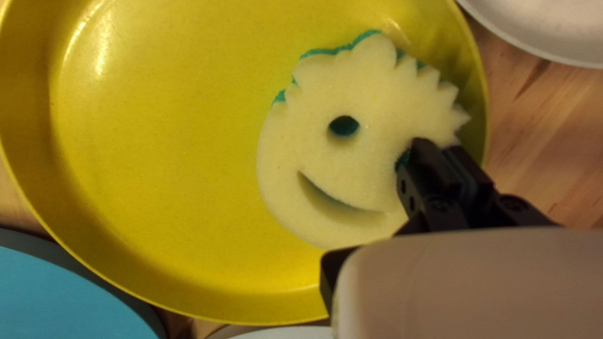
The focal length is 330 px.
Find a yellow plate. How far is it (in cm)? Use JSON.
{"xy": [157, 157], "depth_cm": 19.7}
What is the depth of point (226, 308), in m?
0.243
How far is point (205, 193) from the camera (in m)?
0.210
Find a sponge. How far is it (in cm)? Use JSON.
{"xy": [333, 151], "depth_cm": 15.1}
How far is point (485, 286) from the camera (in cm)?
6.6
